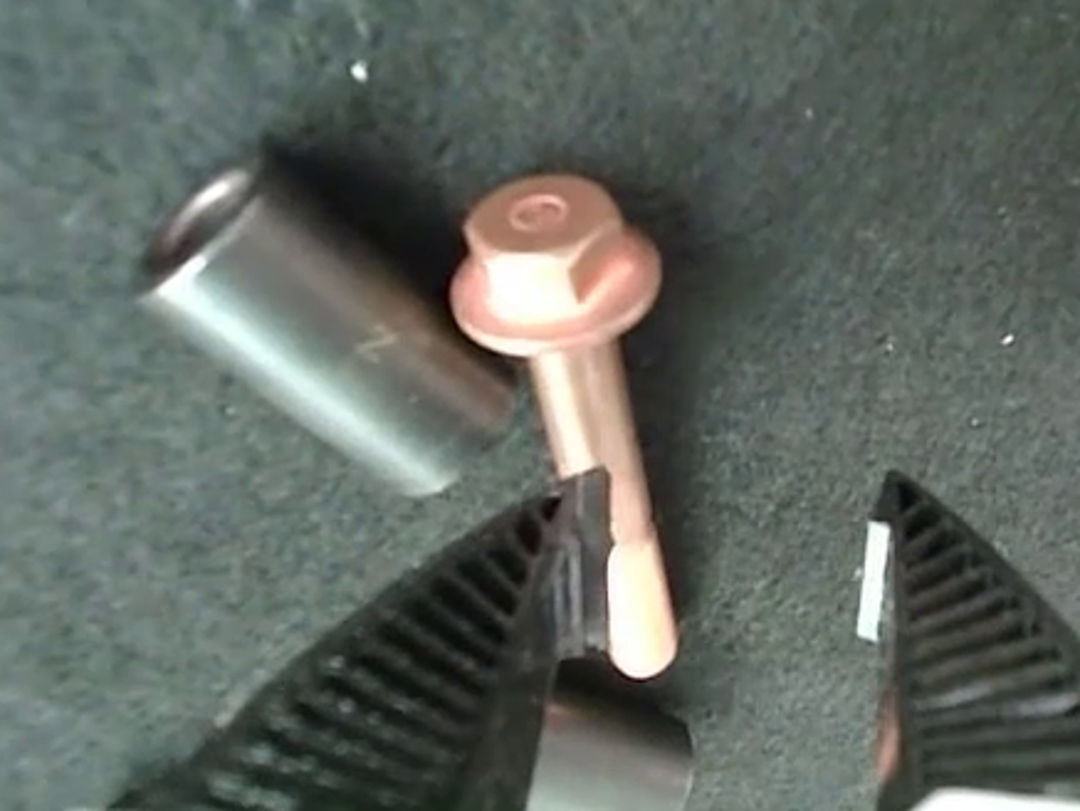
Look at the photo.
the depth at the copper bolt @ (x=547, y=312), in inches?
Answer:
4.6
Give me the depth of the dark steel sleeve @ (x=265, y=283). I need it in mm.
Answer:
109
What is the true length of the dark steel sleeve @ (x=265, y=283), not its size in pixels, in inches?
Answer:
1.5
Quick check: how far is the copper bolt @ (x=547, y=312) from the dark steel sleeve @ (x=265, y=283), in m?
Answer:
0.027
